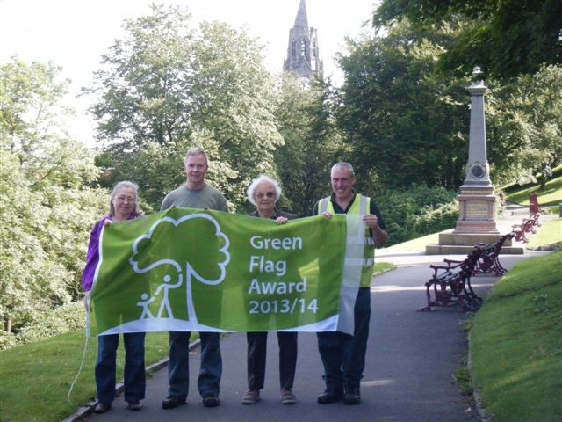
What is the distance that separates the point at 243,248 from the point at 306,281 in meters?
0.70

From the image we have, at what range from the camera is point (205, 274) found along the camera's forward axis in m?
8.34

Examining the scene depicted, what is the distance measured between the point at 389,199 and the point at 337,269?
44.7 metres

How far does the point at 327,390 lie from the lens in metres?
8.06

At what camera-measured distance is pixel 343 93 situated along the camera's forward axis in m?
59.5

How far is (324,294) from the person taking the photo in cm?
824

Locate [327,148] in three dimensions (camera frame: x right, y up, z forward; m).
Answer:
(3.67, 5.00, 68.06)

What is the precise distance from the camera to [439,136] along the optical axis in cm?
5409

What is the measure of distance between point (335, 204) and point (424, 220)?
40944 mm

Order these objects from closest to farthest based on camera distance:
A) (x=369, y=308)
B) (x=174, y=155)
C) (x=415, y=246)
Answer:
(x=369, y=308) < (x=415, y=246) < (x=174, y=155)

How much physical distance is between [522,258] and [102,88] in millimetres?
32141

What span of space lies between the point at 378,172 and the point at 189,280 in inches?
2038

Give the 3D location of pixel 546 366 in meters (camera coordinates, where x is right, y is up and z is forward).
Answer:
(2.67, -1.56, 8.59)

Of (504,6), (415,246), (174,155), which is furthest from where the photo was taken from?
(174,155)

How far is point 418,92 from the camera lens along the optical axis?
181 feet

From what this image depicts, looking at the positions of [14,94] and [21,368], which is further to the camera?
[14,94]

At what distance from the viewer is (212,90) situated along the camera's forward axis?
52000 millimetres

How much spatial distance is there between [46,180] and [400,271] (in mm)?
22184

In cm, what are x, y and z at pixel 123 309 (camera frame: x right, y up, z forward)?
(-150, -93, 816)

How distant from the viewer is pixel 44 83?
4188cm

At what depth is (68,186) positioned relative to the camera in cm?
4331

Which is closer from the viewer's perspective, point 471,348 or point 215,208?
point 215,208
